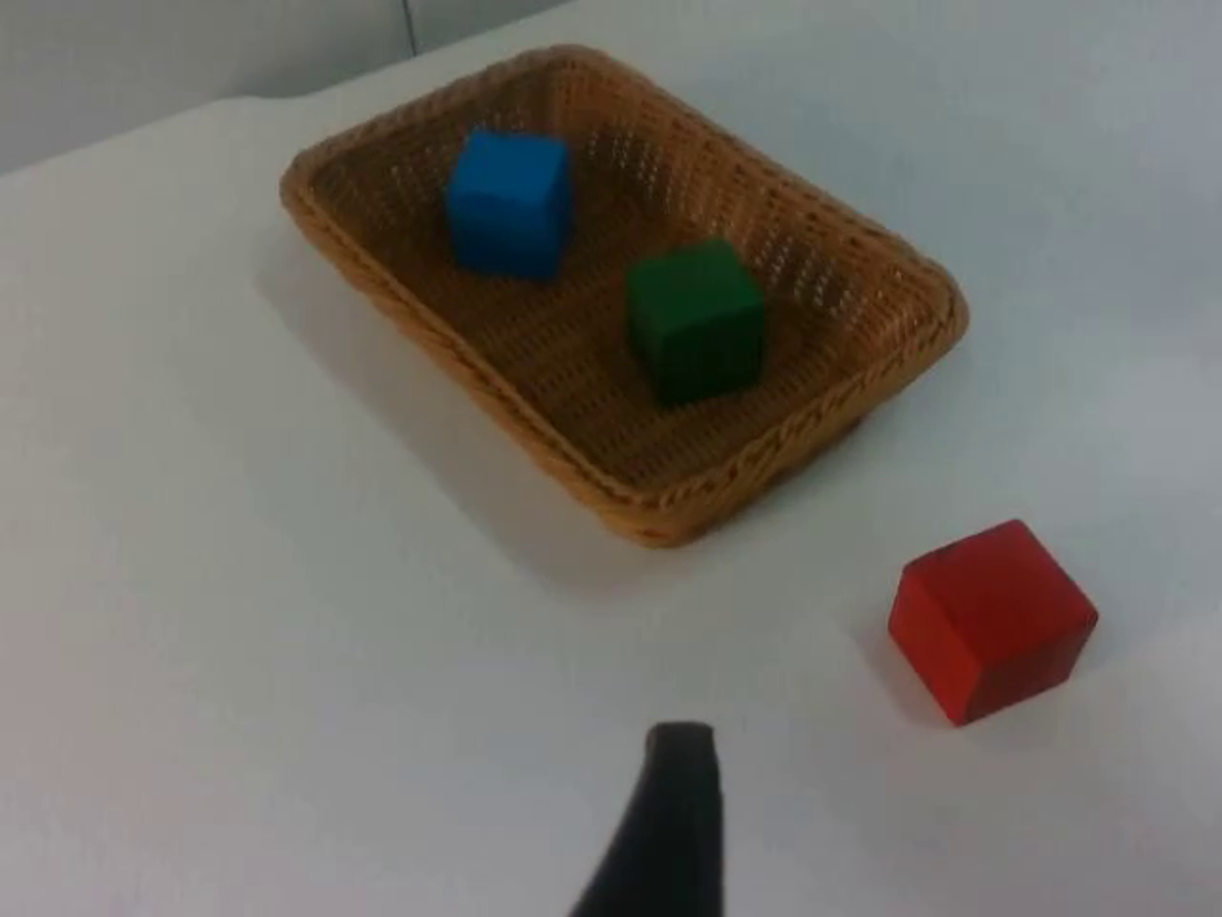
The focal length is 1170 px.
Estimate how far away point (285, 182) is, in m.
0.56
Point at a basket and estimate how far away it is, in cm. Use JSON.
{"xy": [863, 314], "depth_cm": 53.4}
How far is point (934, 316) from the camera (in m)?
0.49
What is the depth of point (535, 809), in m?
0.42
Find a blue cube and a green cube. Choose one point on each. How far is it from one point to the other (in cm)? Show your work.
Blue cube: at (506, 195), depth: about 55.3 cm
Green cube: at (694, 297), depth: about 50.5 cm
Gap across the image: about 10.1 cm
Depth gap = 55.3 - 50.5 = 4.8 cm
Total distance = sqrt(gap across the image^2 + depth gap^2) = sqrt(10.1^2 + 4.8^2) = 11.2 cm
